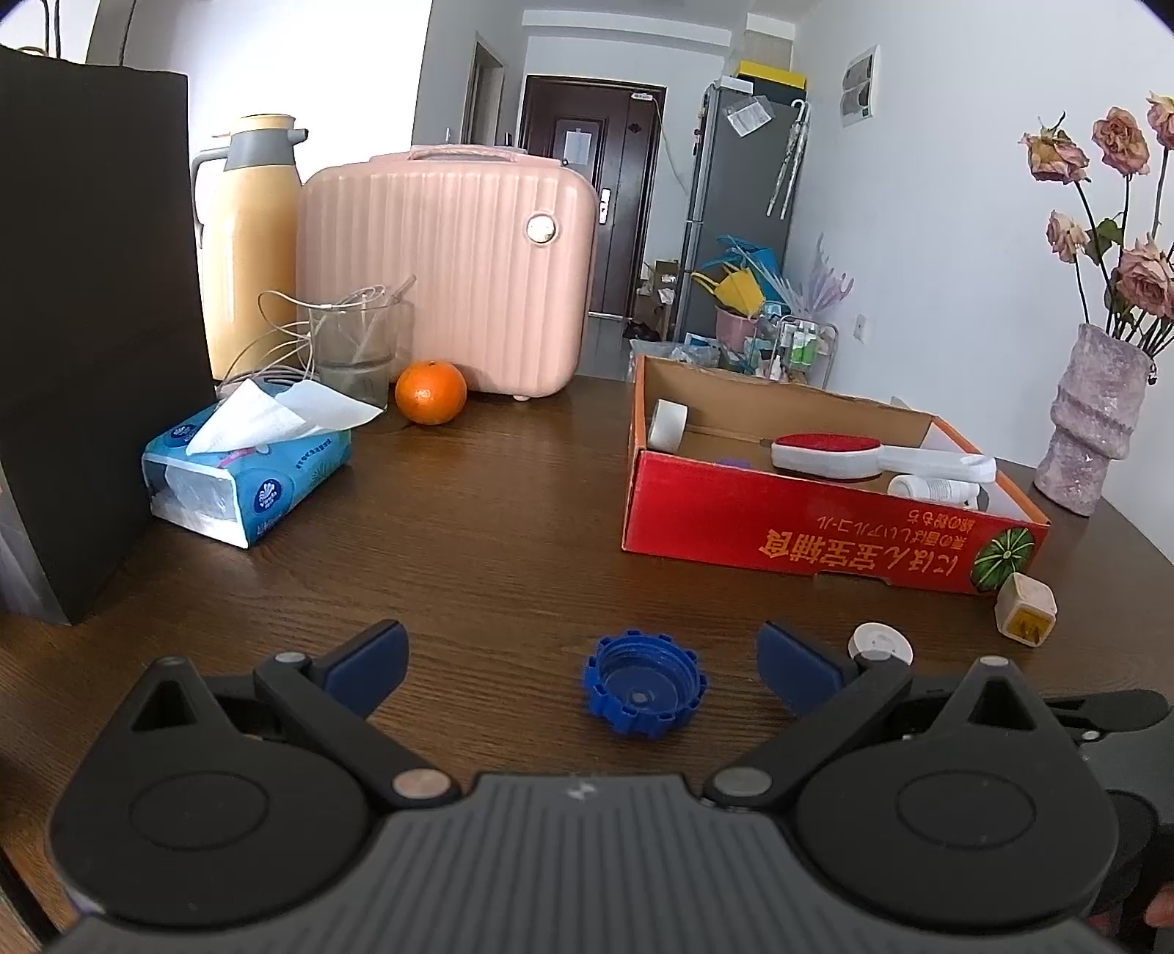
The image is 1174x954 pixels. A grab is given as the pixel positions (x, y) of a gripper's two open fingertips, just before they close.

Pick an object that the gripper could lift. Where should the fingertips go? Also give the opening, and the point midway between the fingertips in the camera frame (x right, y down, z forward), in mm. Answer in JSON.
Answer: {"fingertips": [[563, 671], [718, 714]], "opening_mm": 76, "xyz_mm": [26, 94, 241]}

